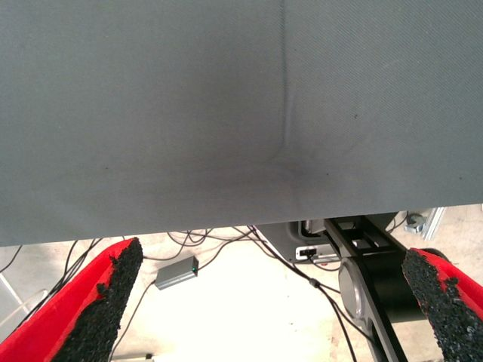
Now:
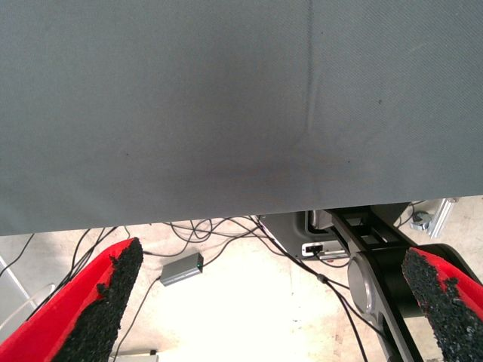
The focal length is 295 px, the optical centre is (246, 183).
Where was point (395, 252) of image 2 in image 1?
[385, 257]
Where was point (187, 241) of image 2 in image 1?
[182, 245]
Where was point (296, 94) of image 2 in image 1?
[273, 109]
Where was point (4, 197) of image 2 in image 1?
out of view
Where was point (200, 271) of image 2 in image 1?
[195, 275]
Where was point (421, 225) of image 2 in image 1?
[415, 228]
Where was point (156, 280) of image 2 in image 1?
[151, 284]
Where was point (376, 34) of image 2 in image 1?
[349, 51]
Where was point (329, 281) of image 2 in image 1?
[321, 286]
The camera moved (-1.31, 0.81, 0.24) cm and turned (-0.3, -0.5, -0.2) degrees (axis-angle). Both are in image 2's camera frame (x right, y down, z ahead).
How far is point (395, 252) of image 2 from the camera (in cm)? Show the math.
Match in image 1: (385, 257)
Lens distortion: small
Without the rotation = (385, 257) rotated by (0.3, 0.5, 0.2) degrees = (388, 256)
Disparity in x = 388 - 395 = -7 px, too small to triangulate
Depth: about 53.5 cm
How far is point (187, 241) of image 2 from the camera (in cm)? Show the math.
Match in image 1: (182, 245)
Lens distortion: small
Without the rotation = (182, 245) rotated by (0.3, 0.5, 0.2) degrees = (185, 243)
Disparity in x = 185 - 187 = -2 px, too small to triangulate
Depth: about 137.6 cm
